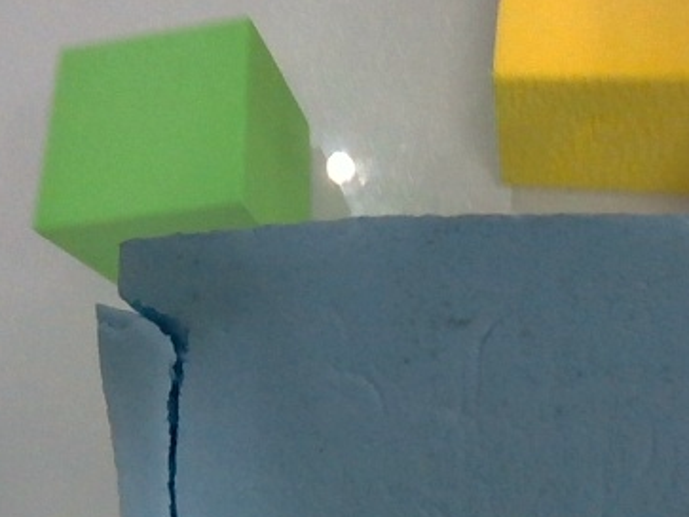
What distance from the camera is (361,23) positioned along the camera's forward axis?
0.292 m

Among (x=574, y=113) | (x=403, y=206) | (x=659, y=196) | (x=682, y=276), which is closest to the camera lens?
(x=682, y=276)

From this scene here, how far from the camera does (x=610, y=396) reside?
0.061 meters

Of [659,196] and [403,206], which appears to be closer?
[659,196]

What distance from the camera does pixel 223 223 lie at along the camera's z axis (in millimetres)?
206

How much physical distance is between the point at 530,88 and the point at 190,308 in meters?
0.149

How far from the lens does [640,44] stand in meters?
0.187

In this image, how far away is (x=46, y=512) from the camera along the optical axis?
248 mm

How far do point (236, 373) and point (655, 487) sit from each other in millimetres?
36

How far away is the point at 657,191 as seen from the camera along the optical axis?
23.1cm

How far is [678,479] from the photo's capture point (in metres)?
0.060

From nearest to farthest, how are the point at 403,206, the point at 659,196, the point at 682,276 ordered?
the point at 682,276
the point at 659,196
the point at 403,206

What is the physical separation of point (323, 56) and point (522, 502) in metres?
0.250

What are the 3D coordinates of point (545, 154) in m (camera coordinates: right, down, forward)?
(0.060, -0.031, 0.224)

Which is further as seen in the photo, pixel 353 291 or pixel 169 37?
pixel 169 37

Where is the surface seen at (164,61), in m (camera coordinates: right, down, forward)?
(-0.051, -0.056, 0.218)

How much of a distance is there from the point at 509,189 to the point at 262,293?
0.196 meters

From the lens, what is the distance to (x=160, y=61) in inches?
8.60

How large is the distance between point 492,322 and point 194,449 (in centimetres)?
2.8

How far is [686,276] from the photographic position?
61 mm

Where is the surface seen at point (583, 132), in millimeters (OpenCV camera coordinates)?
(66, -35, 208)

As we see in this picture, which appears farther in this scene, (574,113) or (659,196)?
(659,196)

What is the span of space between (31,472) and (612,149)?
0.213m
